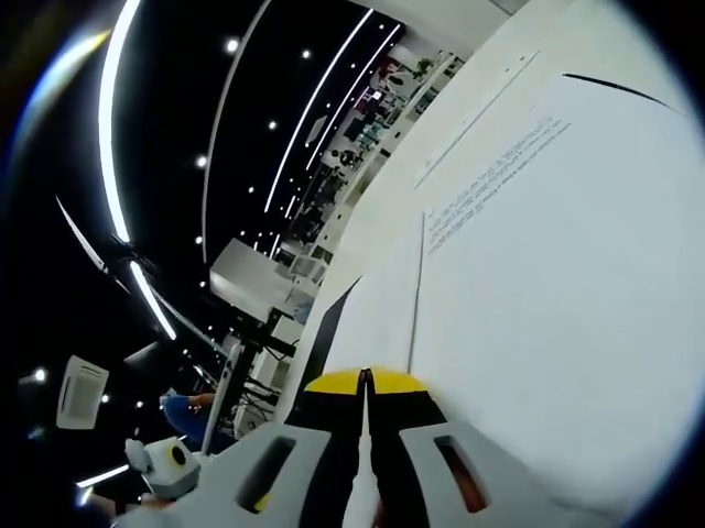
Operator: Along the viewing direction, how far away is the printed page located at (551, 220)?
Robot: 7.1 centimeters
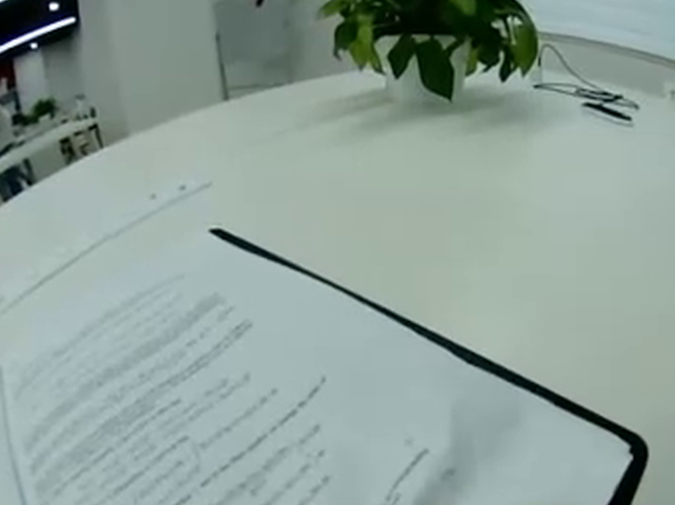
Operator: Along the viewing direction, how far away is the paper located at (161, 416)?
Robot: 15.5 centimeters
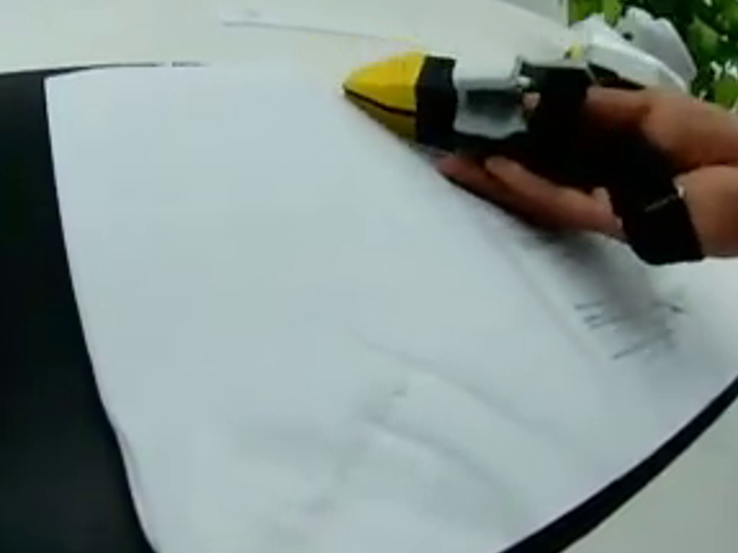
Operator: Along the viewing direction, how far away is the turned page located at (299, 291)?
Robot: 18.8 centimeters
